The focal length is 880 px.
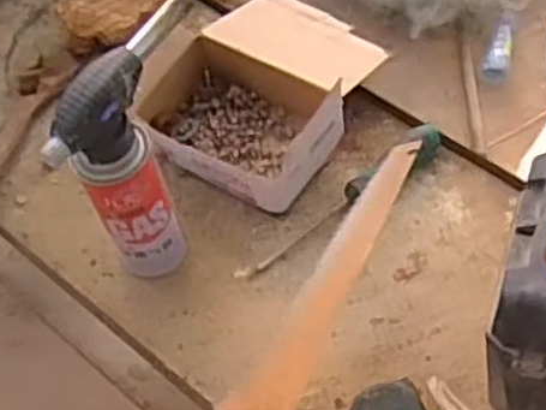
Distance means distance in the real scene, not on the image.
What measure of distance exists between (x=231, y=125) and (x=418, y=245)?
9.22 inches

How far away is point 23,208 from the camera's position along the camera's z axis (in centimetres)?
90.1

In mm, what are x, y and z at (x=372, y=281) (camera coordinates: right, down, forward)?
(92, 71, 806)

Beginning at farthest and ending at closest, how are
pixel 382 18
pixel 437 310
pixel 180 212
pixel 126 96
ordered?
1. pixel 382 18
2. pixel 180 212
3. pixel 437 310
4. pixel 126 96

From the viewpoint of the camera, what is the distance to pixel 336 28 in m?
0.94

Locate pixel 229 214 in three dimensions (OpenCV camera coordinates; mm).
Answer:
(-42, 10, 868)

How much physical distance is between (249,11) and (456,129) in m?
0.99

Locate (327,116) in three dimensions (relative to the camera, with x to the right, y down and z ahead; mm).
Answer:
(51, -84, 834)

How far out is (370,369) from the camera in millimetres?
761

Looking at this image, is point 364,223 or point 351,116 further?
point 351,116

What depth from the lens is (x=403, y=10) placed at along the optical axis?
1.91 meters

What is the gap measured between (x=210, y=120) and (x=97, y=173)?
220 millimetres

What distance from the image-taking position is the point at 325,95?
0.83 meters

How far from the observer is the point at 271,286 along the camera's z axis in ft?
2.67

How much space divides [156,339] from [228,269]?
0.09 metres

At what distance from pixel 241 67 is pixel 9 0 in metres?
0.36

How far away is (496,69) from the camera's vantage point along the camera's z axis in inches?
75.50

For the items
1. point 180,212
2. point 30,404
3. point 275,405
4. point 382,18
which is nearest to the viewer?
point 275,405

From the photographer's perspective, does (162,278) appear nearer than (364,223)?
No

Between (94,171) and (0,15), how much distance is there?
0.45m

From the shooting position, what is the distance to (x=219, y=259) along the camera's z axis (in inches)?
33.00

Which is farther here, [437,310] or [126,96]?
[437,310]

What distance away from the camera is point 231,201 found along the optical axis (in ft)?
2.87
